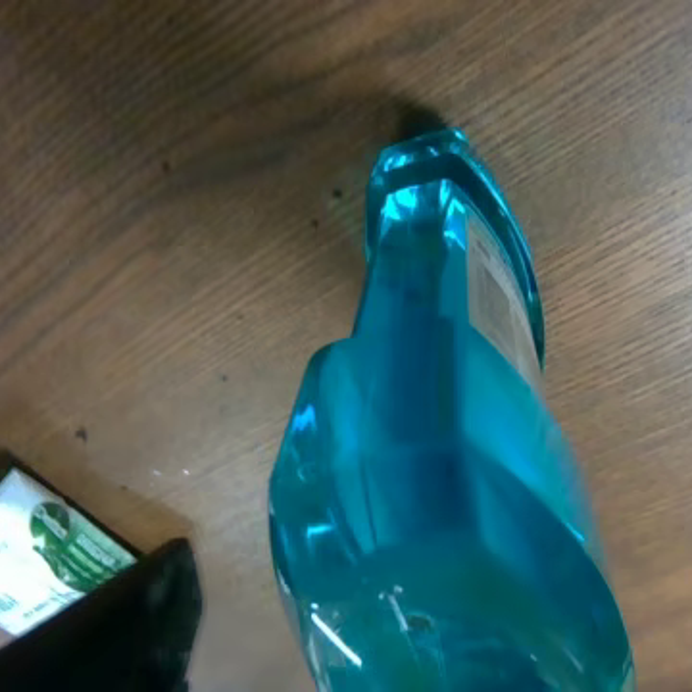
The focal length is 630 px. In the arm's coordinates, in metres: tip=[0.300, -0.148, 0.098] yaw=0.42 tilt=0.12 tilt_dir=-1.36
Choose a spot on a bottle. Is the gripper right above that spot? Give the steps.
Bottle: pixel (448, 596)
Going straight down, the gripper lands at: (443, 274)
Offset right in the picture: about 0.002 m
Offset up in the picture: about 0.027 m, after correcting for the viewing angle (in raw pixels, the point is below the landing spot)
Picture right, in the arm's axes = (cos(yaw), sin(yaw)) = (cos(0.42), sin(0.42)) = (0.913, 0.408)
Picture up, in the arm's axes = (-sin(yaw), cos(yaw)) = (-0.408, 0.913)
Move = offset right * picture right + offset up * picture up = 0.002 * (0.913, 0.408) + 0.027 * (-0.408, 0.913) = (-0.009, 0.025) m
New position = tip + move = (0.300, -0.148) + (-0.009, 0.025) = (0.291, -0.123) m
Distance to move = sqrt((-0.009)^2 + 0.025^2) = 0.027 m
Lined up (within 0.02 m)? 0.027 >= 0.02, so no
